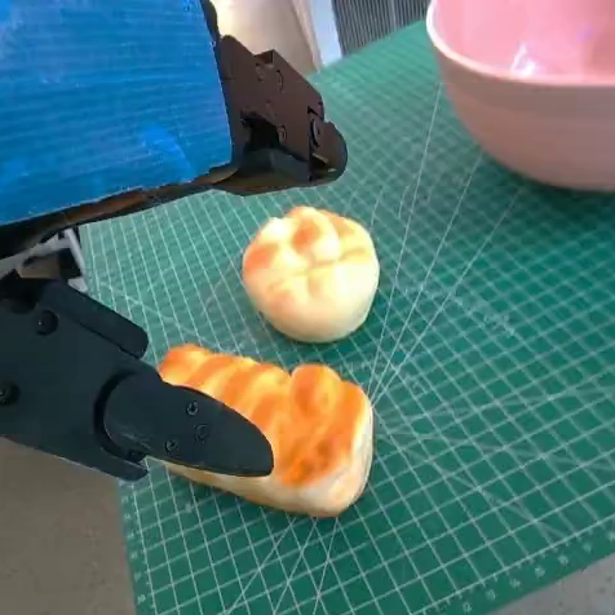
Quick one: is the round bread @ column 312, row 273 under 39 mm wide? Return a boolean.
False
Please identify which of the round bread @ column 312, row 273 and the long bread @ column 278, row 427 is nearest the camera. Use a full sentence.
Checking the round bread @ column 312, row 273 against the long bread @ column 278, row 427, the one with less depth is the long bread.
